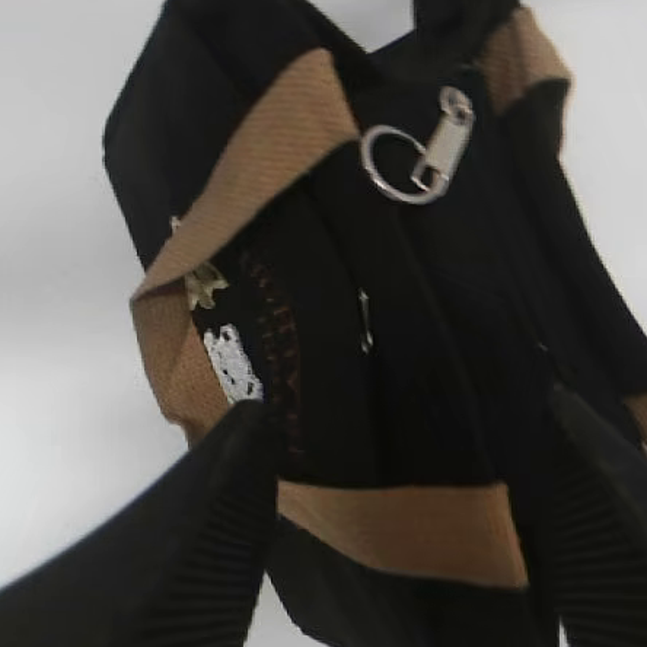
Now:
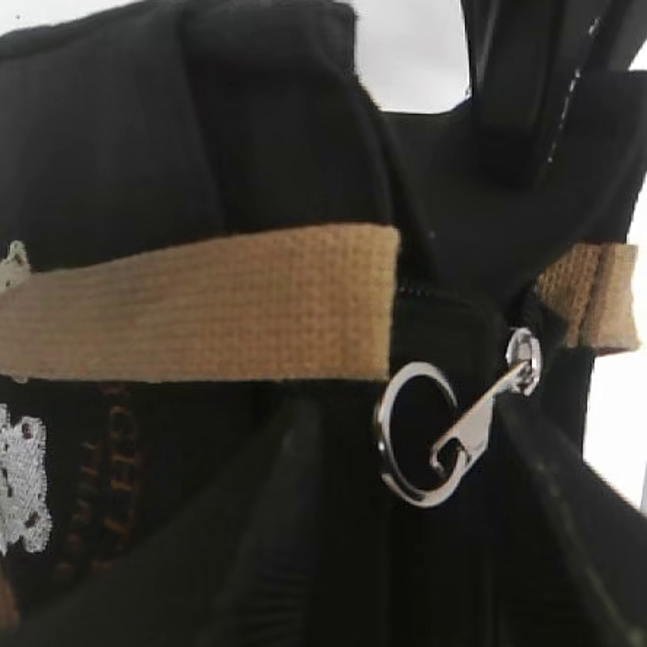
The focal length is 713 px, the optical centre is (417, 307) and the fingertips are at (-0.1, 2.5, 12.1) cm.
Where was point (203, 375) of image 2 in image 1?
[271, 193]
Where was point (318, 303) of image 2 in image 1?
[303, 112]
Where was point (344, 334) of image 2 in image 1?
[322, 121]
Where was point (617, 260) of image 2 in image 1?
[520, 21]
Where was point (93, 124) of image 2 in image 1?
[173, 103]
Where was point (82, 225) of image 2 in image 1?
[195, 170]
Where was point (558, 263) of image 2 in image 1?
[488, 49]
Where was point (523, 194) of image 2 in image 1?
[460, 28]
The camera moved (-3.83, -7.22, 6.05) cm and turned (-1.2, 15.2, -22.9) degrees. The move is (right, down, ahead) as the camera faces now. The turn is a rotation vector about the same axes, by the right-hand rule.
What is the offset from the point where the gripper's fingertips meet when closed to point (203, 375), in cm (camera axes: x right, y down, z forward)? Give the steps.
Same point in image 1: (271, 193)
Lens distortion: small
Without the rotation = (271, 193) rotated by (1.2, -15.2, 22.9) degrees = (129, 76)
Shift in y = 76 - 375 = -299 px
Pixels from centre = 76 - 307 = -231 px
Depth = (focal length × move down - pixels from centre × move ahead) / shift = (713 × (-7.22) - (-231) × 6.05) / (-299) = (-5147.86 - (-1397.55)) / (-299) = -3750.31 / (-299) = 12.5 cm
Right of the camera = (x - centre x) × depth / focal length = (203 - 417) × 12.5 / 713 = -3.8 cm
Down from the camera = (y - centre y) × depth / focal length = (375 - 307) × 12.5 / 713 = 1.2 cm
From the fingertips = (right, down, depth) - fingertips = (-3.8, 1.2, 12.5) - (-0.1, 2.5, 12.1) = (-3.7, -1.3, 0.4) cm
Is that point where the fingertips would close? maybe
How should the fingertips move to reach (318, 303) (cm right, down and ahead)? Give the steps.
Same point in image 1: (303, 112)
Lens distortion: small
Without the rotation = (303, 112) rotated by (1.2, -15.2, 22.9) degrees = (198, 12)
Shift in y = 12 - 303 = -291 px
Pixels from centre = 12 - 307 = -295 px
Depth = (focal length × move down - pixels from centre × move ahead) / shift = (713 × (-7.22) - (-295) × 6.05) / (-291) = (-5147.86 - (-1784.75)) / (-291) = -3363.11 / (-291) = 11.6 cm
Right of the camera = (x - centre x) × depth / focal length = (318 - 417) × 11.6 / 713 = -1.6 cm
Down from the camera = (y - centre y) × depth / focal length = (303 - 307) × 11.6 / 713 = -0.1 cm
From the fingertips = (right, down, depth) - fingertips = (-1.6, -0.1, 11.6) - (-0.1, 2.5, 12.1) = (-1.5, -2.6, -0.5) cm
Is that point where the fingertips would close? no
